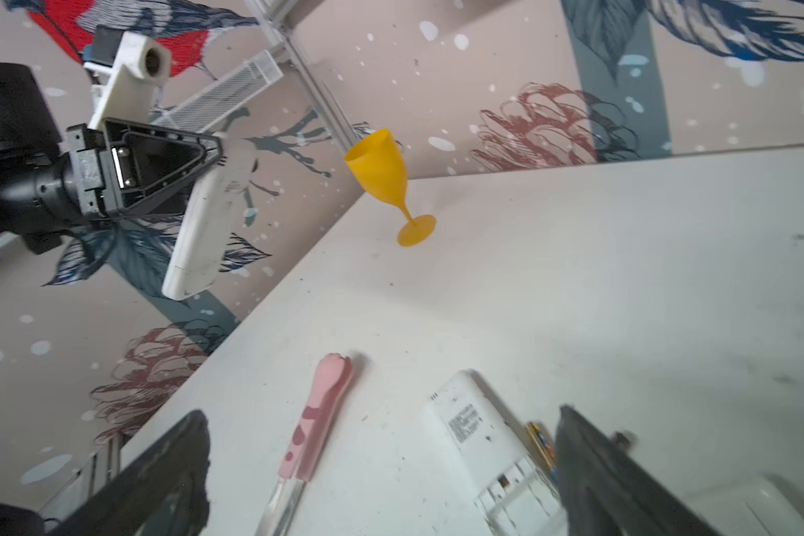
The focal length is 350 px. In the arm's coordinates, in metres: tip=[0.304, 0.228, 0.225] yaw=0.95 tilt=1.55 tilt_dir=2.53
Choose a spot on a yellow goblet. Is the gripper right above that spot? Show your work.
Yellow goblet: at (380, 170)
Going straight down, the gripper lands: below the picture
Error right in the picture: about -0.037 m
Error up in the picture: about 0.425 m
Picture right, in the arm's axes = (cos(yaw), sin(yaw)) = (cos(0.95), sin(0.95)) = (0.582, 0.813)
Picture up, in the arm's axes = (-sin(yaw), cos(yaw)) = (-0.813, 0.582)
Move = error right * picture right + error up * picture up = -0.037 * (0.582, 0.813) + 0.425 * (-0.813, 0.582) = (-0.367, 0.217) m
Target = tip + move = (0.304, 0.228) + (-0.367, 0.217) = (-0.063, 0.445) m
Distance to move = sqrt((-0.367)^2 + 0.217^2) = 0.426 m
Lined up (within 0.02 m)? 0.426 >= 0.02, so no
